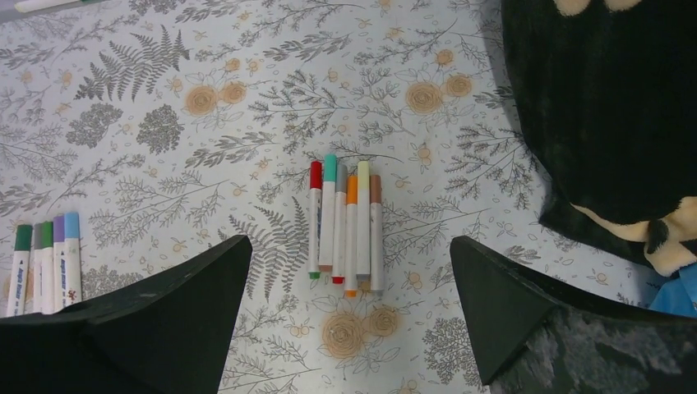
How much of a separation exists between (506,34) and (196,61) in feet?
1.175

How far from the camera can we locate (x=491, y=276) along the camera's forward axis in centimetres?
10.6

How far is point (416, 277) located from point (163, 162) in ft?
1.025

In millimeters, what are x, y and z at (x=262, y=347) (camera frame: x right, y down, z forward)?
(-89, 146, 351)

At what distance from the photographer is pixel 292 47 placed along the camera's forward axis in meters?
0.429

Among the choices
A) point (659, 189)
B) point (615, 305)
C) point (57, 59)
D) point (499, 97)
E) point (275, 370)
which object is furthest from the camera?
point (57, 59)

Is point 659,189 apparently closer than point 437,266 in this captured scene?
Yes

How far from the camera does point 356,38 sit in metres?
0.422

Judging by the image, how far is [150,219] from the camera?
0.396m

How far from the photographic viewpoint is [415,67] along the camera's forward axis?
15.93 inches

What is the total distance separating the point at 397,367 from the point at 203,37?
0.446m

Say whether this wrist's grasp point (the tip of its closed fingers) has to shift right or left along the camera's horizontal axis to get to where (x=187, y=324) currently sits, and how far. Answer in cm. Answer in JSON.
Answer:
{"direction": "left", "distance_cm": 4.3}

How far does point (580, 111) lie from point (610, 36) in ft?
0.189

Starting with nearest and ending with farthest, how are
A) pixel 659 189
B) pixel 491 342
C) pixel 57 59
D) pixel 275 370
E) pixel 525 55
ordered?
pixel 491 342, pixel 659 189, pixel 525 55, pixel 275 370, pixel 57 59

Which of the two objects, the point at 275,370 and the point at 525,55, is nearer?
the point at 525,55

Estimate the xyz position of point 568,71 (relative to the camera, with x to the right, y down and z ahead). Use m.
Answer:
(0.160, -0.096, 0.260)

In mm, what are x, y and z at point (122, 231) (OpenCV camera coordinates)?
(-258, 35, 396)

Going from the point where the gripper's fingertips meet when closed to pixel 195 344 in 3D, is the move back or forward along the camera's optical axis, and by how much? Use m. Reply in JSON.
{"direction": "back", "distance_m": 0.050}

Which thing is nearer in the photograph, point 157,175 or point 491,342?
point 491,342

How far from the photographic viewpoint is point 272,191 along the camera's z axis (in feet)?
1.274

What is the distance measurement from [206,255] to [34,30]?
58.4 cm

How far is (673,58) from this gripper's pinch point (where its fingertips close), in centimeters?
21.2

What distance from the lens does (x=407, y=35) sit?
0.416 m

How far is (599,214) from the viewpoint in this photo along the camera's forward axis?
310 millimetres

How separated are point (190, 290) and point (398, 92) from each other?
0.351 m

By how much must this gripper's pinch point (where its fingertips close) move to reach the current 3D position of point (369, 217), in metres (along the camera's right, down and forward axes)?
(0.018, -0.002, 0.210)

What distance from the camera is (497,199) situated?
1.183 feet
